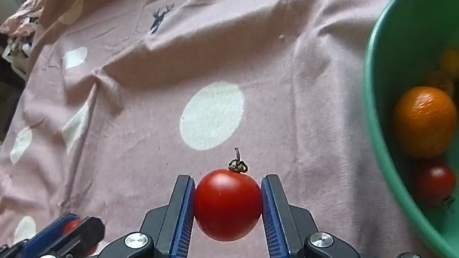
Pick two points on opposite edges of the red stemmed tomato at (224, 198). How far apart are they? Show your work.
Actual size ≈ 2.9 cm
Edge pixels: (209, 172), (246, 235)
Size in the image = sqrt((246 - 209)^2 + (235 - 172)^2) = 73 px
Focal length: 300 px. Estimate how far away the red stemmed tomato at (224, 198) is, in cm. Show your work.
Distance from the camera = focal length * actual size / size in the image = 300 * 2.9 / 73 = 11.9 cm
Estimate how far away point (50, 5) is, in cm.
58.5
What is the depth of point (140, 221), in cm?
25.5
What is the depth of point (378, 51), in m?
0.149
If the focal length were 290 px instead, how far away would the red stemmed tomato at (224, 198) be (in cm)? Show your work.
Distance from the camera = focal length * actual size / size in the image = 290 * 2.9 / 73 = 11.5 cm
